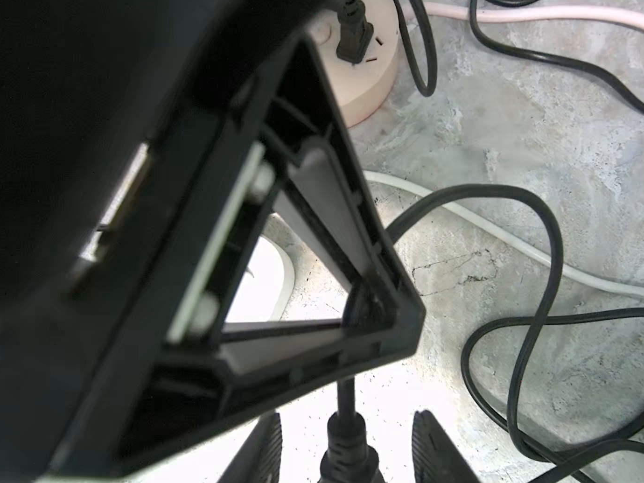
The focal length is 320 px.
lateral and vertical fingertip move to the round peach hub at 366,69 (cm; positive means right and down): [1.5, -9.4]
